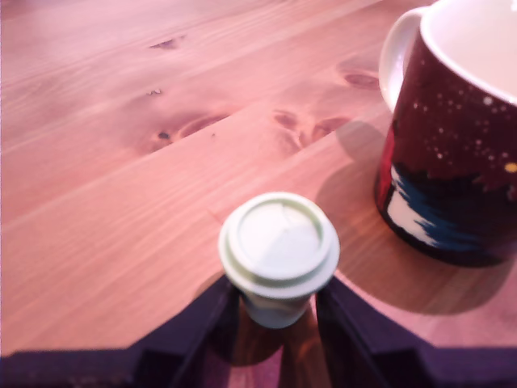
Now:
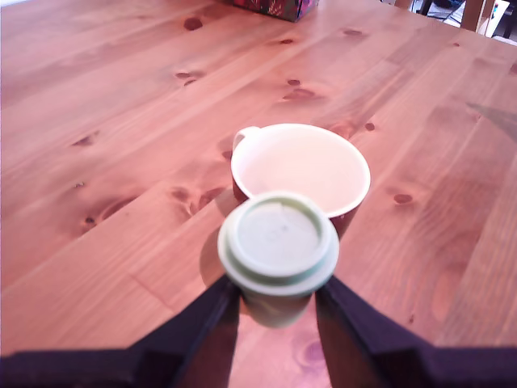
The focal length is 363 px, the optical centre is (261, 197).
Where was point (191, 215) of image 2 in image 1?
[300, 147]
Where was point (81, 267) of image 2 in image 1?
[147, 194]
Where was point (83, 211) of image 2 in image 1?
[157, 124]
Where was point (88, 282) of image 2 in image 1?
[154, 215]
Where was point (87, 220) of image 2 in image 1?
[161, 135]
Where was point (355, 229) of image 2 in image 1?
out of view
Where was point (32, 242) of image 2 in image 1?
[87, 152]
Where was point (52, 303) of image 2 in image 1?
[100, 235]
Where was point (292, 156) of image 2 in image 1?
[495, 59]
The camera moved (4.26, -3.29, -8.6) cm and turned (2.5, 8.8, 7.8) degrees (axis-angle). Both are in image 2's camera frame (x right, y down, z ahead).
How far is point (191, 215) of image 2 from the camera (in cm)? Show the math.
Match in image 1: (300, 147)
Lens distortion: small
Without the rotation = (300, 147) rotated by (-2.5, -8.8, -7.8) degrees = (238, 162)
Parallax in y = 162 − 215 = -53 px
Pixels from centre = 162 − 197 = -35 px
Depth = (focal length × move down − pixels from centre × move ahead) / parallax = (363 × (-3.29) − (-35) × (-8.6)) / (-53) = (-1194.27 − 301) / (-53) = -1495.27 / (-53) = 28.2 cm
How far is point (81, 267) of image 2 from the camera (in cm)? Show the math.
Match in image 1: (147, 194)
Lens distortion: small
Without the rotation = (147, 194) rotated by (-2.5, -8.8, -7.8) degrees = (84, 231)
Parallax in y = 231 − 267 = -36 px
Pixels from centre = 231 − 197 = 34 px
Depth = (focal length × move down − pixels from centre × move ahead) / parallax = (363 × (-3.29) − 34 × (-8.6)) / (-36) = (-1194.27 − (-292.4)) / (-36) = -901.87 / (-36) = 25.1 cm
